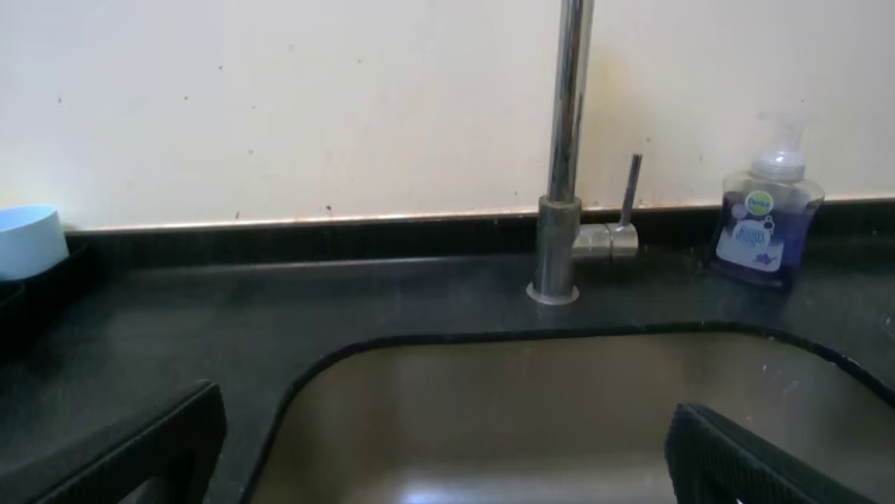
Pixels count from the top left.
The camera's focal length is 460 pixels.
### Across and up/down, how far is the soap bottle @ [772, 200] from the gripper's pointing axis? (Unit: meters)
0.286m right, 0.072m down

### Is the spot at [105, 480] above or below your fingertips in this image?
Below

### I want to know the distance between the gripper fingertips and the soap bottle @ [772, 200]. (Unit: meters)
Around 0.433m

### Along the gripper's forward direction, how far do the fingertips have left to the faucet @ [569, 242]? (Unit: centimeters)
Around 28.1cm

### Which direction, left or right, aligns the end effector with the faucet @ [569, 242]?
Right

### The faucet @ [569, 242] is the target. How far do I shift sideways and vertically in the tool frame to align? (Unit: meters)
0.100m right, 0.098m down

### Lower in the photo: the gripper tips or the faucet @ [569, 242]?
The gripper tips

